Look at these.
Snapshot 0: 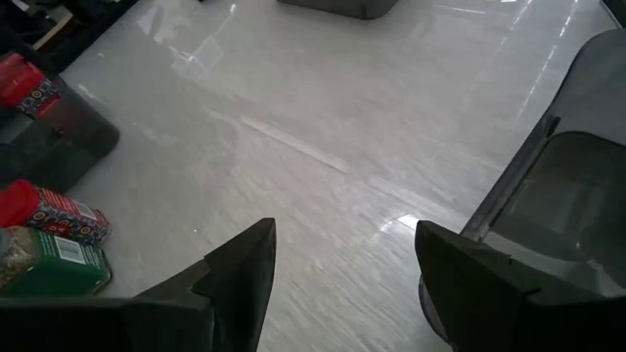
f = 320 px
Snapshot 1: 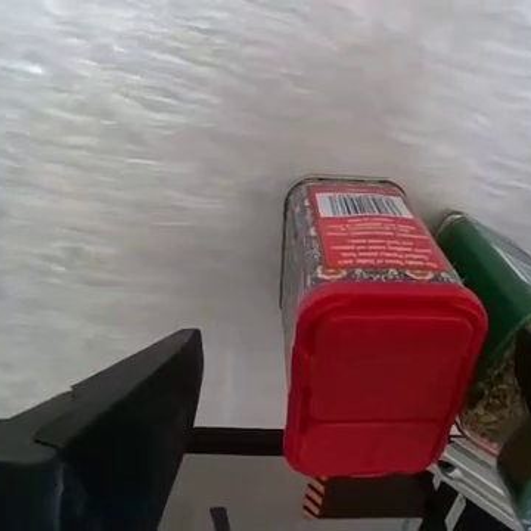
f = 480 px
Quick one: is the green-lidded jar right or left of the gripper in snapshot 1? right
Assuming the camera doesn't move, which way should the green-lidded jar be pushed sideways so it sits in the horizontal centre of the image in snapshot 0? right
